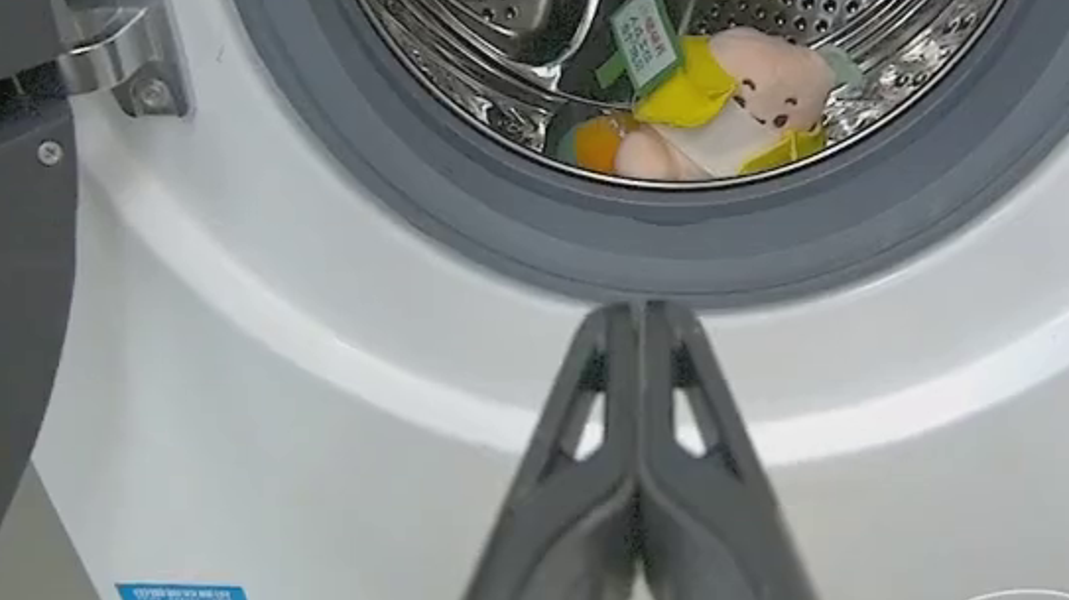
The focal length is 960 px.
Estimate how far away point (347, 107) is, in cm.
37.3
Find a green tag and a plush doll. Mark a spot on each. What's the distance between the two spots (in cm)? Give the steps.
Green tag: pixel (658, 48), depth ≈ 51.3 cm
Plush doll: pixel (727, 117), depth ≈ 50.6 cm
Offset across the image ≈ 5.2 cm
Depth offset = 51.3 - 50.6 = 0.7 cm
Total distance = √(offset across the image² + depth offset²) = √(5.2² + 0.7²) = 5.2 cm
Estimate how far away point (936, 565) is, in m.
0.501
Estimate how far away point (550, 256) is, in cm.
41.4
